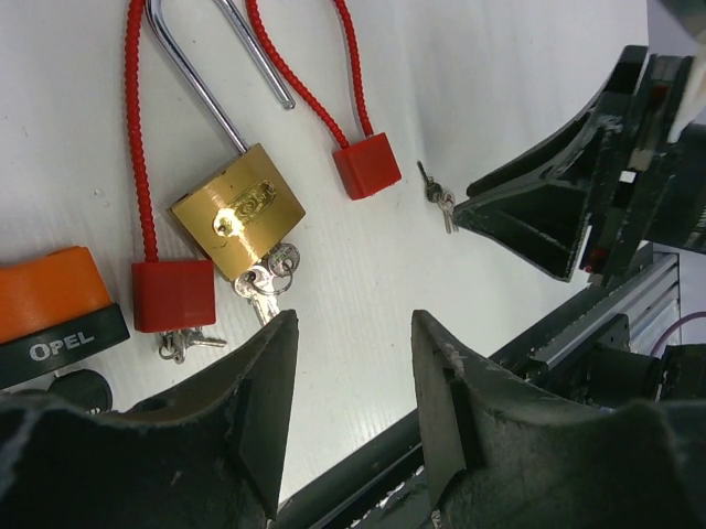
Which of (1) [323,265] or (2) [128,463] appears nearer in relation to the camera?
(2) [128,463]

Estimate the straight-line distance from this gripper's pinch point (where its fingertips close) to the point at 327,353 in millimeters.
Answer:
121

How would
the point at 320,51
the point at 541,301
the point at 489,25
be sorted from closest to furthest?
the point at 320,51
the point at 489,25
the point at 541,301

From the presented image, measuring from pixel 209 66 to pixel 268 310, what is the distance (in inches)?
5.00

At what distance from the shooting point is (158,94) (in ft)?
0.645

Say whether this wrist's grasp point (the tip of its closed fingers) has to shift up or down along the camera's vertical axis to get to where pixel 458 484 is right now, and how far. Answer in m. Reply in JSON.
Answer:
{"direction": "down", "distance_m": 0.022}

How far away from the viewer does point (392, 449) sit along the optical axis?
0.306m

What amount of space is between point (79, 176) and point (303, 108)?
11.9 cm

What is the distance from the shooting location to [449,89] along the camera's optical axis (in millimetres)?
317

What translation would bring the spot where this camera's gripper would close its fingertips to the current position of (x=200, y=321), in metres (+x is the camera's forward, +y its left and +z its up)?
(0.046, 0.070, -0.007)

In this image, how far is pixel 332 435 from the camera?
0.885 ft

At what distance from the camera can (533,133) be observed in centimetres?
38.9

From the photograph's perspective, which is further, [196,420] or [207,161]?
[207,161]

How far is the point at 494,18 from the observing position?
345mm

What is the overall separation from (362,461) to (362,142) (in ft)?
0.680

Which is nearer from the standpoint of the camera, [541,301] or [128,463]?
[128,463]

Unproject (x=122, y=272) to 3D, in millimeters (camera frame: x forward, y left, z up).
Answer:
(192, 106, -4)

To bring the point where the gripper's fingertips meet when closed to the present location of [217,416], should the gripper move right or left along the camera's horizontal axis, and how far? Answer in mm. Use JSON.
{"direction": "left", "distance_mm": 20}

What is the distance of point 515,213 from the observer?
9.61 inches

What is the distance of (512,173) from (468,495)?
21.9cm

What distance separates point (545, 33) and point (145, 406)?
448mm

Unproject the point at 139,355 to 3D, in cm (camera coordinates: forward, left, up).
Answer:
(19.7, 10.2, -4.2)

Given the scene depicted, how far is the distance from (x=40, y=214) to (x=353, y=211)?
0.159m

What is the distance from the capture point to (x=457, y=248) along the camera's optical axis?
0.332 meters

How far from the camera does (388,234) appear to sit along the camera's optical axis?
28.9cm

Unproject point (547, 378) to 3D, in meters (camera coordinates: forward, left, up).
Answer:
(0.415, -0.182, -0.112)

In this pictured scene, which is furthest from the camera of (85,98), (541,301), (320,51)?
(541,301)
